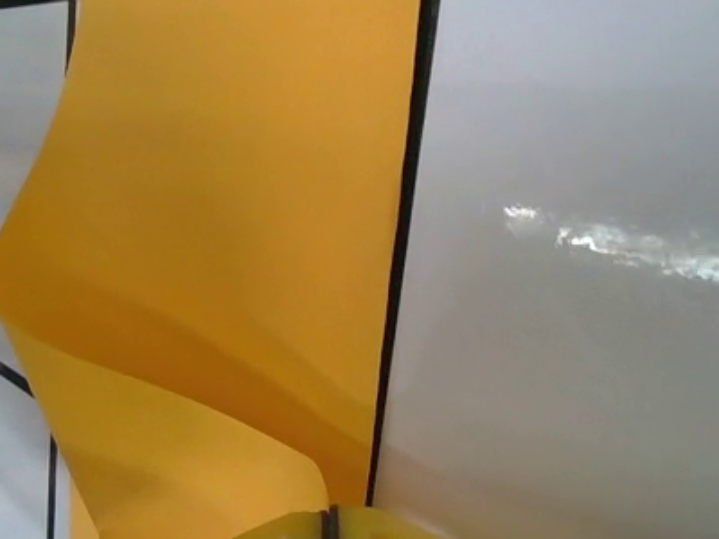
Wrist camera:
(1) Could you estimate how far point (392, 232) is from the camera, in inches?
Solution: 4.1
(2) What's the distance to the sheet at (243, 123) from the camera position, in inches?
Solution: 4.7
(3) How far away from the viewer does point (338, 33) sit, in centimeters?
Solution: 10.7
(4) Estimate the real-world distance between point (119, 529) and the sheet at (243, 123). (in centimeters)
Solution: 8.6
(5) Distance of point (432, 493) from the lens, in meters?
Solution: 0.101
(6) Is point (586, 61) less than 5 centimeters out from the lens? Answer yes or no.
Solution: no
